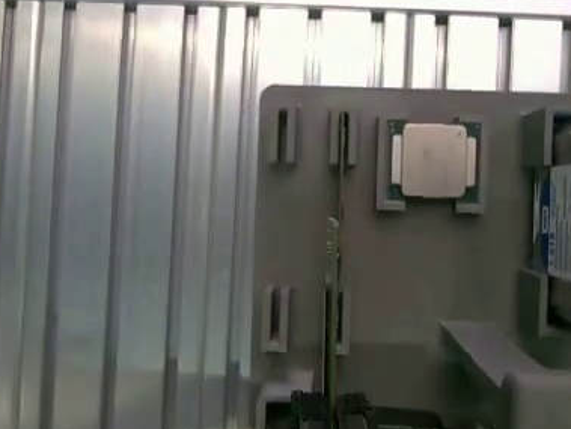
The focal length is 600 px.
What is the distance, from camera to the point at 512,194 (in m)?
0.356

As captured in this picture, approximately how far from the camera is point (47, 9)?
382 mm

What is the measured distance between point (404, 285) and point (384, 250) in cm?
2.4

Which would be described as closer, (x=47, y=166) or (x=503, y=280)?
(x=503, y=280)

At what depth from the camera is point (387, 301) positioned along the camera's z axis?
1.190ft

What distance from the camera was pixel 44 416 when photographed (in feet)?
1.270

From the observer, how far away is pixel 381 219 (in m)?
0.362

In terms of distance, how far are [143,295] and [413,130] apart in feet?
0.646

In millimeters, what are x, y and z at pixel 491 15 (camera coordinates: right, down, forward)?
(130, -126, 364)

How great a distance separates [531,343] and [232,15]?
10.86 inches

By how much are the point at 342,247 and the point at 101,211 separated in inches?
6.11

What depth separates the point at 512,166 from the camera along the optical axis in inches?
14.02

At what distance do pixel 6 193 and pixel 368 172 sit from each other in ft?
0.762

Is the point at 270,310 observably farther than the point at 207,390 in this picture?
No

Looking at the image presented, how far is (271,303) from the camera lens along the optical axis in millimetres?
355

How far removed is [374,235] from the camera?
0.362 metres

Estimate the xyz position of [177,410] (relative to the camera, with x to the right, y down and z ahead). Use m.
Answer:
(-0.068, 0.123, 0.381)

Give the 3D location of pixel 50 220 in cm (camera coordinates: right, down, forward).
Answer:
(-15.1, 0.4, 38.5)

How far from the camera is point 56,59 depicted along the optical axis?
383 mm

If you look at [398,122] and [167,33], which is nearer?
[398,122]

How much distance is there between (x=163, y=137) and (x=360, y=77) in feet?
0.429
